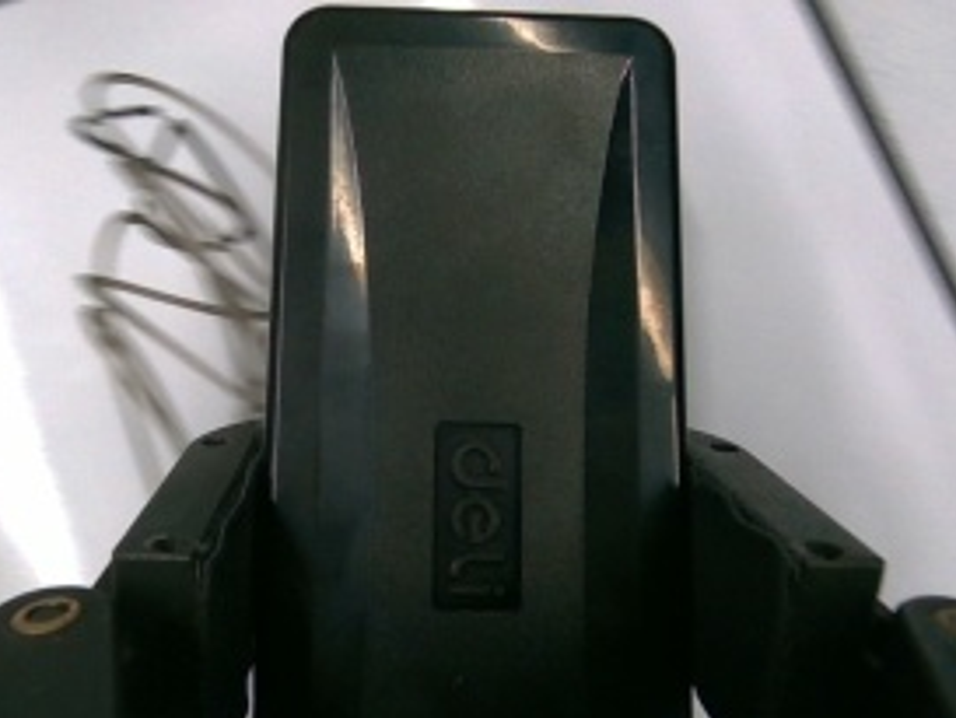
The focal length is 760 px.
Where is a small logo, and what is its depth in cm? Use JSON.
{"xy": [478, 446], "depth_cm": 7.7}
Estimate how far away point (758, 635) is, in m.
0.07
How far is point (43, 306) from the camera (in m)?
0.12
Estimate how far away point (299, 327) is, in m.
0.08
